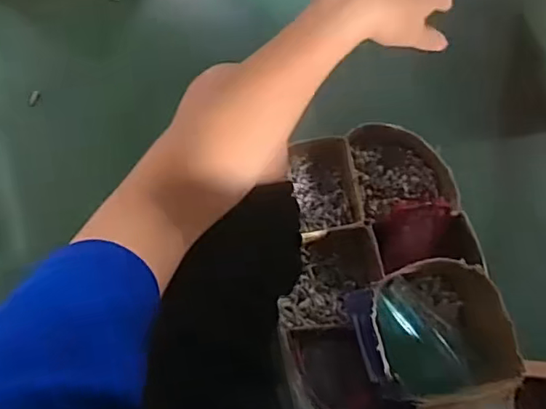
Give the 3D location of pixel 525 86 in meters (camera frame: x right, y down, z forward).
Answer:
(0.438, -0.210, 1.048)

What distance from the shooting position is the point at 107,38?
0.918 m

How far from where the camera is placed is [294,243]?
1.688 feet

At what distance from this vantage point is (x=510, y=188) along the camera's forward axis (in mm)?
1064

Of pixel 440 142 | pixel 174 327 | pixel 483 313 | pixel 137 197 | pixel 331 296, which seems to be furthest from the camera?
pixel 440 142

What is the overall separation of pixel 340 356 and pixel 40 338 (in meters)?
0.510

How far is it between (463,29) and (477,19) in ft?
0.105

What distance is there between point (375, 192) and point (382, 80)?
458mm

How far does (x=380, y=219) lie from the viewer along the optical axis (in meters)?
0.796

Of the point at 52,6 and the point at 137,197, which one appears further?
the point at 52,6

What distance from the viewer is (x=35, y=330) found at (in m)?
0.255

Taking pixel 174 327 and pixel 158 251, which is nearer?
pixel 158 251

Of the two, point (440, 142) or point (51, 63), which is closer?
point (51, 63)

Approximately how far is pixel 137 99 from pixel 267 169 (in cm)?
59.0

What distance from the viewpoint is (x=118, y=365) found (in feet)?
0.938

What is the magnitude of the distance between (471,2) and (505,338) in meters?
0.694

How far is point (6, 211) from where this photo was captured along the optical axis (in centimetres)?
86.4

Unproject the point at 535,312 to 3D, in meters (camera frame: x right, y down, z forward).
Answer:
(0.458, 0.189, 1.074)

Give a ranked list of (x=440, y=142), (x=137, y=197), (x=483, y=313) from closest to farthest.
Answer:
(x=137, y=197) < (x=483, y=313) < (x=440, y=142)

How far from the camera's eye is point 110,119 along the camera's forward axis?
931mm

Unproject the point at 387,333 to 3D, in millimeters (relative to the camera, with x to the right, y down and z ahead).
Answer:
(127, 147, 672)

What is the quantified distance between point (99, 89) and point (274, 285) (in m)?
0.568

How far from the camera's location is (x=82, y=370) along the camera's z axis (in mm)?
265
